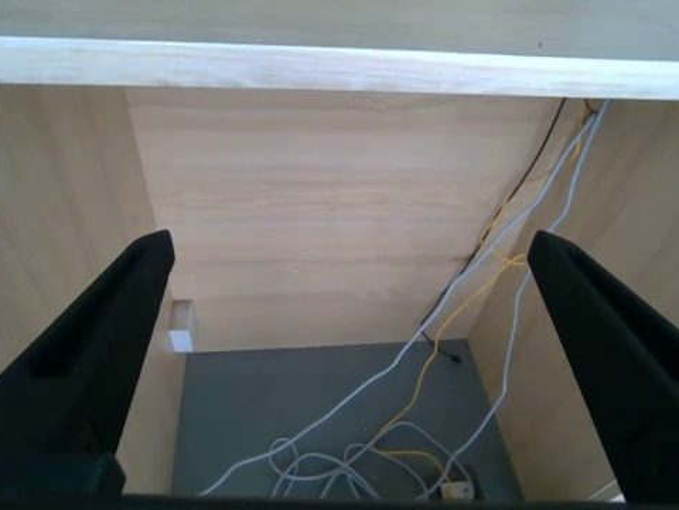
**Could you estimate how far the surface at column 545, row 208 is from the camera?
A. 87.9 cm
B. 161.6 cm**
A

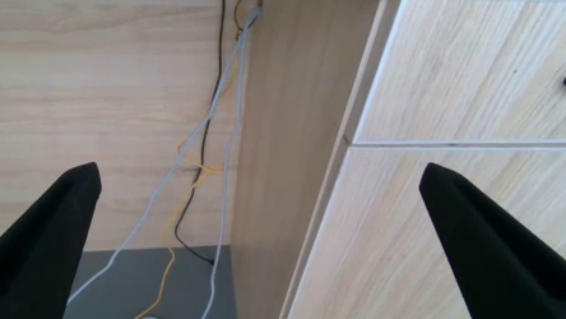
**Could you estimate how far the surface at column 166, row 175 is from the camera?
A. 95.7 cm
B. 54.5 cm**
A

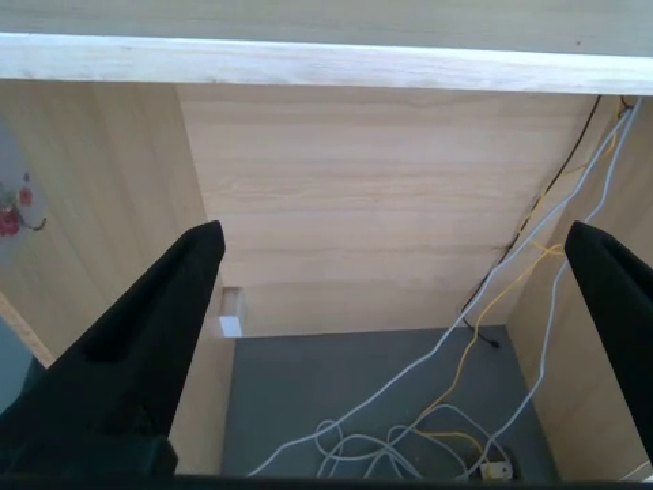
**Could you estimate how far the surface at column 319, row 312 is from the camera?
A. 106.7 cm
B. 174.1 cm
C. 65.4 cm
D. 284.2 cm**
A

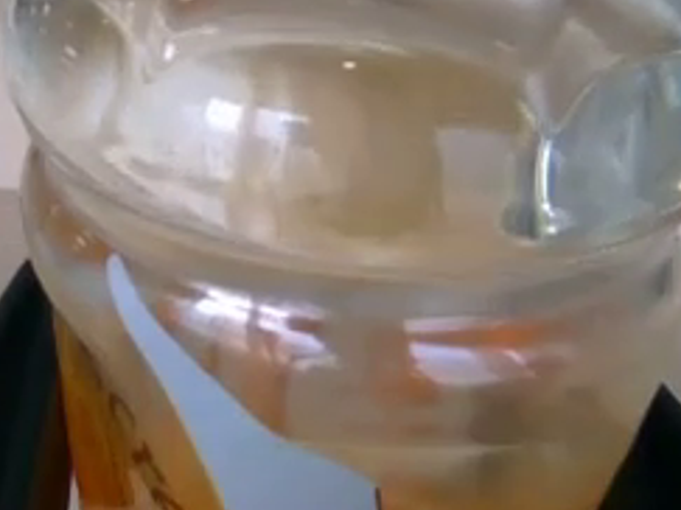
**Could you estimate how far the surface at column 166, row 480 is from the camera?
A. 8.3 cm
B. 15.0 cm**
A

